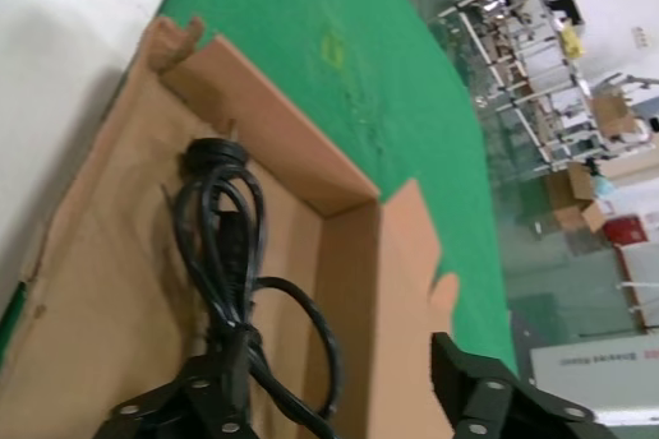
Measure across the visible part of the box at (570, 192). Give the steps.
Physical size: about 58.9 cm
Endpoints: (562, 171), (584, 227)
Apparent size = sqrt((584 - 562)^2 + (227 - 171)^2) = 60 px
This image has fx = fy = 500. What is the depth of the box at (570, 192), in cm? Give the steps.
Distance from the camera = focal length * physical size / apparent size = 500 * 58.9 / 60 = 490.8 cm
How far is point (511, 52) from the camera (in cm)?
450.6
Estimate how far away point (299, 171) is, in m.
0.360
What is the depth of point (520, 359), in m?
2.072
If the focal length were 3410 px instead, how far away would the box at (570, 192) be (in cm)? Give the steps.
Distance from the camera = focal length * physical size / apparent size = 3410 * 58.9 / 60 = 3347.5 cm
